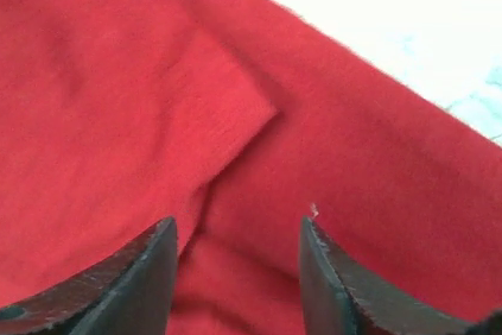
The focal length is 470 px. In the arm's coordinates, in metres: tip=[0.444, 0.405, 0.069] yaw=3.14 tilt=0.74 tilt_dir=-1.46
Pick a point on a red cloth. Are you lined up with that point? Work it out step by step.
Red cloth: at (75, 82)
Spot straight below the gripper: (250, 205)
Gap right in the image ~ -0.071 m
Gap up in the image ~ 0.049 m
Image right, in the arm's axes = (cos(yaw), sin(yaw)) = (cos(3.14), sin(3.14)) = (-1.000, 0.002)
Image up, in the arm's axes = (-sin(yaw), cos(yaw)) = (-0.002, -1.000)
Move = gap right * image right + gap up * image up = -0.071 * (-1.000, 0.002) + 0.049 * (-0.002, -1.000) = (0.071, -0.049) m
Goal = tip + move = (0.444, 0.405) + (0.071, -0.049) = (0.515, 0.356) m
Distance to move = sqrt(0.071**2 + (-0.049)**2) = 0.086 m
Lined up (within 0.02 m)? 0.086 >= 0.02, so no
